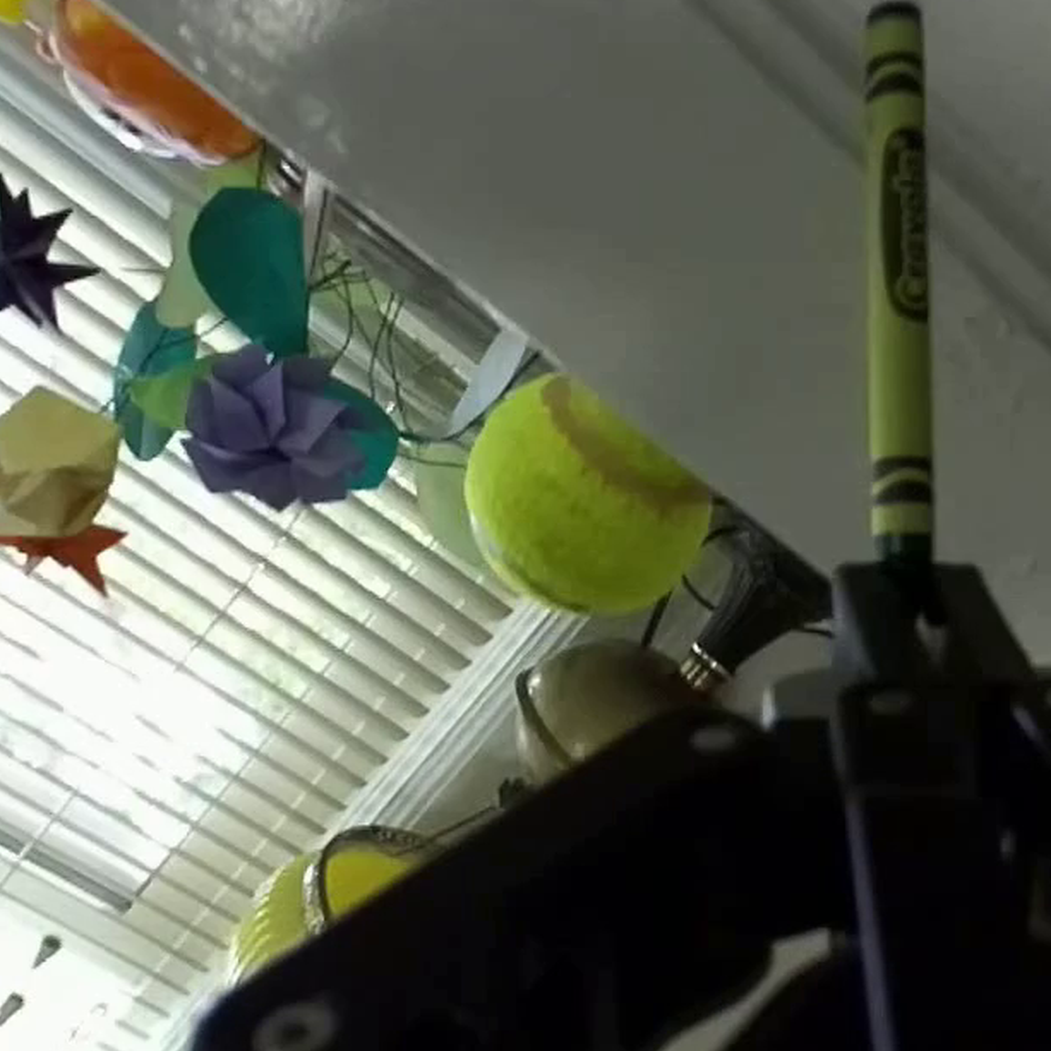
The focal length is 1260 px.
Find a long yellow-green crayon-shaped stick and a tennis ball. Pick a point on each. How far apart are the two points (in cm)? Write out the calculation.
Long yellow-green crayon-shaped stick: at (897, 230), depth ~ 17.3 cm
Tennis ball: at (585, 504), depth ~ 29.8 cm
Offset in the image plane ~ 6.7 cm
Depth offset = 29.8 - 17.3 = 12.5 cm
Distance = sqrt(offset in the image plane**2 + depth offset**2) = sqrt(6.7**2 + 12.5**2) = 14.2 cm
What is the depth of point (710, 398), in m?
0.231
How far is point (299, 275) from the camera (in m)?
0.441
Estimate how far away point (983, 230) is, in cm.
23.7
